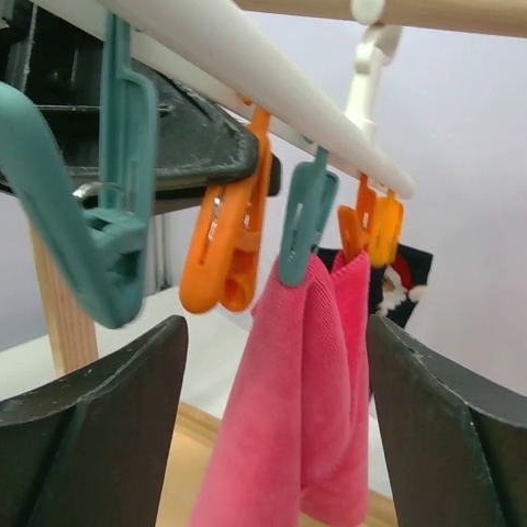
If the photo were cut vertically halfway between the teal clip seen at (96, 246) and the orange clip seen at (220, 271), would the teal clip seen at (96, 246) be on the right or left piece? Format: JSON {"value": "left"}
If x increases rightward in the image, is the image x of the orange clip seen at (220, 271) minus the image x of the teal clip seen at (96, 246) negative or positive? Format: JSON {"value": "positive"}
